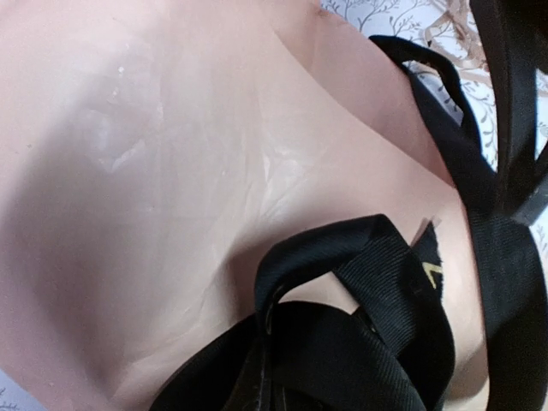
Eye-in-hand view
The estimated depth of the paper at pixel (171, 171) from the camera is 4.3 in.
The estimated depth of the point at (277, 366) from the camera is 2.8 in.
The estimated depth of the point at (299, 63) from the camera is 5.2 in.
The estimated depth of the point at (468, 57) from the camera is 7.4 in.
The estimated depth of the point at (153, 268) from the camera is 4.0 in.
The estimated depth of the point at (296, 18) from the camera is 5.3 in.
